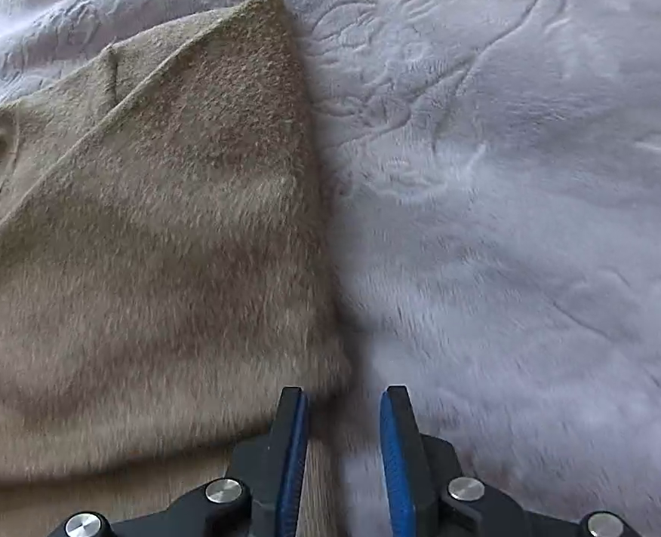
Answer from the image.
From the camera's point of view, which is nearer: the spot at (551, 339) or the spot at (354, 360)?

The closer one is the spot at (551, 339).

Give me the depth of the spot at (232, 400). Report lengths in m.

The depth is 0.135 m.

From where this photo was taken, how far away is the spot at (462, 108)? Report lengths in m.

Looks like 0.136 m.

